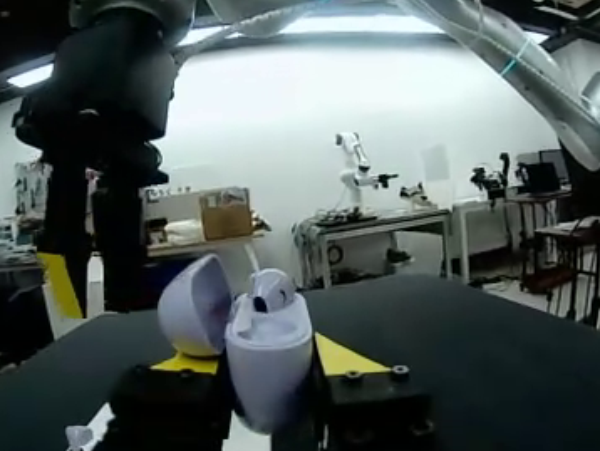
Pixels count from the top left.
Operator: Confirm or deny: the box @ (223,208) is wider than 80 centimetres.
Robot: no
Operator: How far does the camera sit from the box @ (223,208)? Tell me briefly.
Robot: 244 centimetres from the camera.
